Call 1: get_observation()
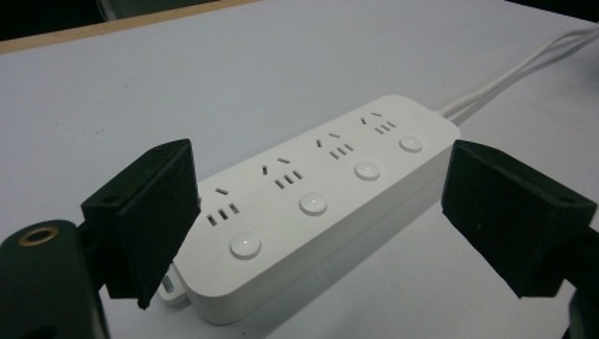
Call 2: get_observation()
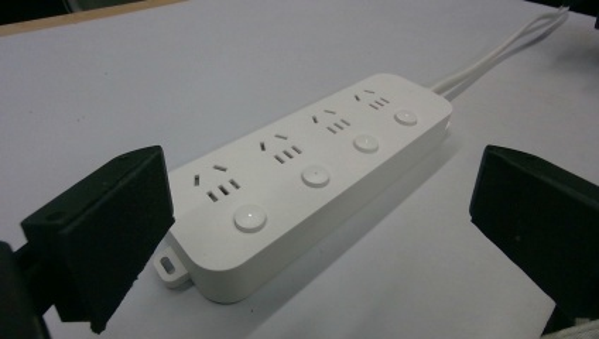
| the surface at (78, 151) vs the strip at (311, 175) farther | The surface at (78, 151). |
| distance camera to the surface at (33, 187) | 0.186 m. |
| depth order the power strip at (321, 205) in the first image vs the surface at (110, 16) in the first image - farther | The surface at (110, 16) in the first image. |
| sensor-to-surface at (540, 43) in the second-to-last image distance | 0.426 m. |
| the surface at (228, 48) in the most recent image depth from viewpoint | 0.351 m. |
